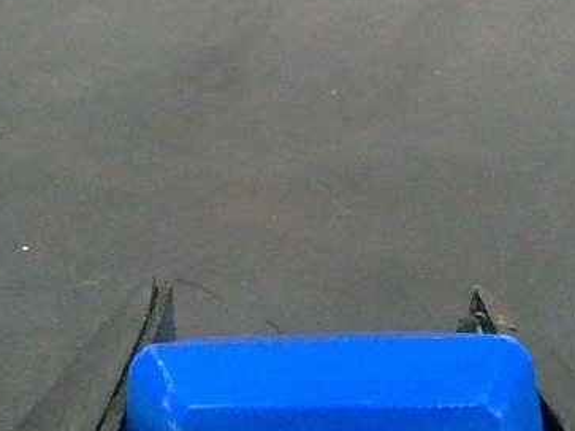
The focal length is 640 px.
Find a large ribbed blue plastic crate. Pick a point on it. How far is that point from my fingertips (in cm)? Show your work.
Where the fingertips would meet: pixel (321, 288), depth: about 10.0 cm
Large ribbed blue plastic crate: pixel (417, 419), depth: about 6.1 cm
Ahead = object depth - fingertip depth = 6.1 - 10.0 = -3.9 cm
Right of the fingertips: about 0.6 cm
Down from the fingertips: about 0.4 cm
Straight-line distance = sqrt(ahead^2 + right^2 + down^2) = sqrt((-3.9)^2 + 0.6^2 + 0.4^2) = 4.0 cm
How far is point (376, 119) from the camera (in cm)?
55.6
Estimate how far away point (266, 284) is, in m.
0.417
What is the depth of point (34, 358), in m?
0.389
